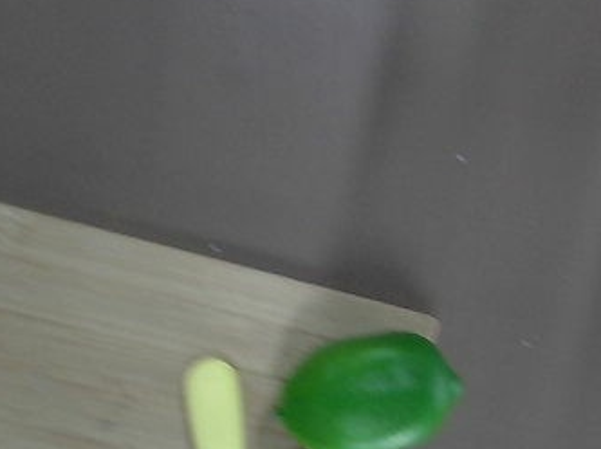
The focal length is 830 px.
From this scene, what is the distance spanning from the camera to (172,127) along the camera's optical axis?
1.219ft

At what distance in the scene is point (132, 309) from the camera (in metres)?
0.350

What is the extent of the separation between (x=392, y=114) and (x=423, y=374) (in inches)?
4.65

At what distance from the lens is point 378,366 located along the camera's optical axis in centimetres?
34.2

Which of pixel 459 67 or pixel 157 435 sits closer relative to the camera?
pixel 157 435

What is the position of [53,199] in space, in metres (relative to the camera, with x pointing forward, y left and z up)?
(0.364, 0.108, 0.011)

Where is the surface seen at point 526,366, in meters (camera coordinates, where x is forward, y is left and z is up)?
(0.376, -0.103, -0.065)

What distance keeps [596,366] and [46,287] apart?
0.248 m

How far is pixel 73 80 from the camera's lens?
369 millimetres

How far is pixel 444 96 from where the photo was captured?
382 millimetres

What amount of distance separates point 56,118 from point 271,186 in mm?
98

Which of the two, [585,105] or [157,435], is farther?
[585,105]

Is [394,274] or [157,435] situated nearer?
[157,435]

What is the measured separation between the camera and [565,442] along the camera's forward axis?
1.232 feet

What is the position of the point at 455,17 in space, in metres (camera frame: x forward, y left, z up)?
(0.386, -0.070, 0.094)

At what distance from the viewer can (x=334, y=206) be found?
374 mm

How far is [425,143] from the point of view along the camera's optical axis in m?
0.380

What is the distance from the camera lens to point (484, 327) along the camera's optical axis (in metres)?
0.376

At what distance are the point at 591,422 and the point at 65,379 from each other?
0.773 ft

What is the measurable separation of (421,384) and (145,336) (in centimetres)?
11.8
